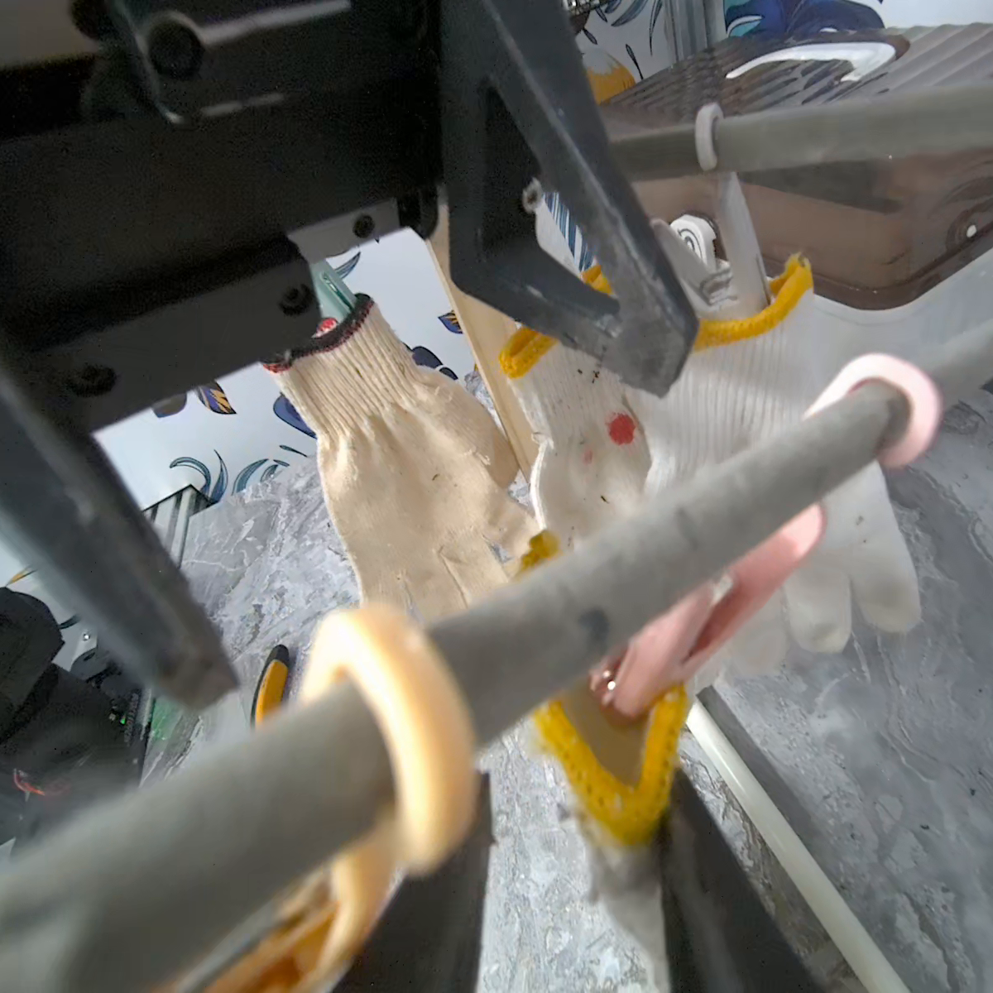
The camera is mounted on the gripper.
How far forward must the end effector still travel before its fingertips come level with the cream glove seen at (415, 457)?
around 22.5 centimeters

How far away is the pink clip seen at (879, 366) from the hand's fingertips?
around 8.2 centimeters

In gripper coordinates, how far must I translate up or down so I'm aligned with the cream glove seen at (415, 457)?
down by 3.9 centimeters

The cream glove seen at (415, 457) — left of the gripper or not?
yes

